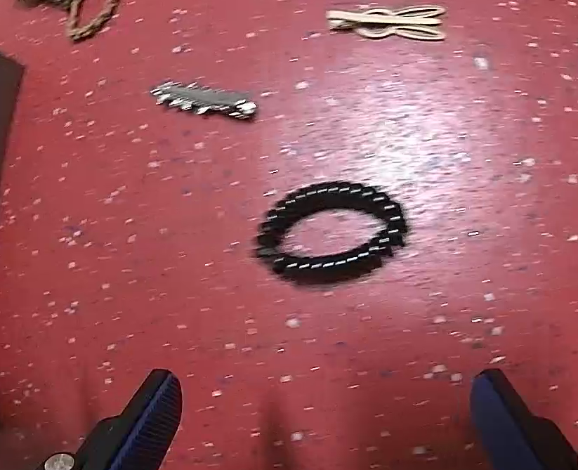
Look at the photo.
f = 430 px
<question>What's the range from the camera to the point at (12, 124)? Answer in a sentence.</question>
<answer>Looking through the camera, the point at (12, 124) is about 27.3 centimetres away.</answer>
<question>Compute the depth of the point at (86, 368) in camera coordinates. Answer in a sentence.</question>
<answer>From where the picture was taken, the point at (86, 368) is about 21.9 centimetres away.</answer>
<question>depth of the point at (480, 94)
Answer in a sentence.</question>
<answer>The range from the camera to the point at (480, 94) is 17.1 centimetres.</answer>
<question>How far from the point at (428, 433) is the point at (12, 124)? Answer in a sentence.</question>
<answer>Measured in 3D, the distance from the point at (12, 124) to the point at (428, 433) is 33.7 centimetres.</answer>
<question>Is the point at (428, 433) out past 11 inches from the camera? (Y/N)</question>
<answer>N</answer>
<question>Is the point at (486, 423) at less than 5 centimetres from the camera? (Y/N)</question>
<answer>N</answer>
